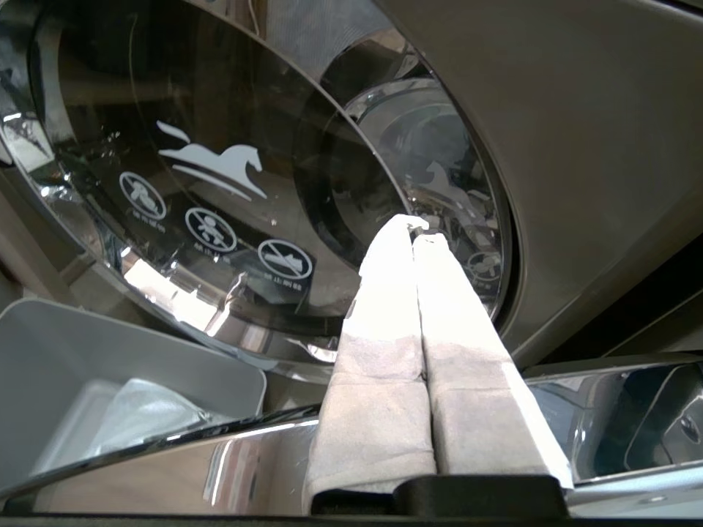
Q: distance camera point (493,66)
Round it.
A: approx. 0.20 meters
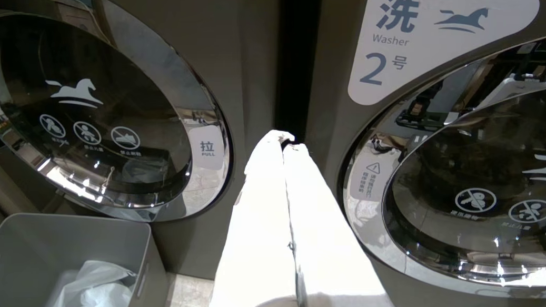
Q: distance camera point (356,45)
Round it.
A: approx. 0.37 meters
